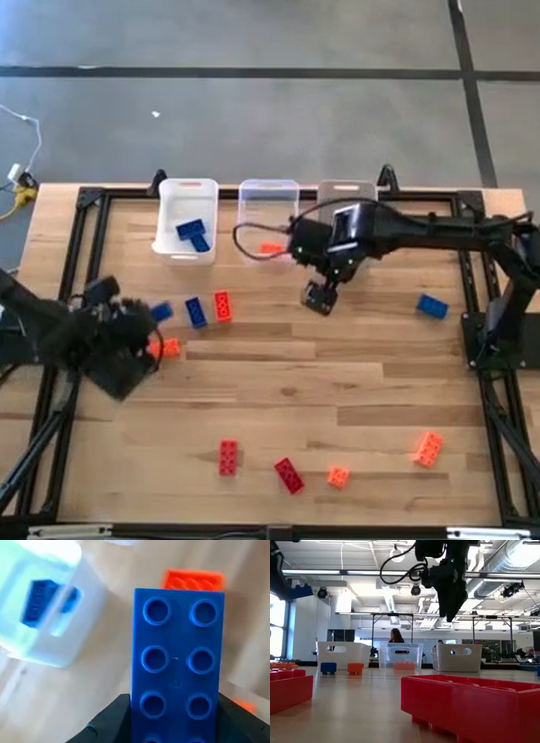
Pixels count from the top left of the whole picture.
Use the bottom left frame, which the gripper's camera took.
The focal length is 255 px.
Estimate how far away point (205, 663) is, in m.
0.089
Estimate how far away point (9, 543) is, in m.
0.368
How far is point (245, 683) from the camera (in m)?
0.247
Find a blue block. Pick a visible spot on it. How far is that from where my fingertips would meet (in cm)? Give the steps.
Where the fingertips would meet: at (169, 707), depth ≈ 11.0 cm
Blue block: at (178, 668), depth ≈ 8.9 cm
Ahead = object depth − fingertip depth = 8.9 − 11.0 = -2.1 cm
Right of the fingertips ≈ 0.1 cm
Down from the fingertips ≈ -1.7 cm
Total distance = √(ahead² + right² + down²) = √((-2.1)² + 0.1² + (-1.7)²) = 2.7 cm
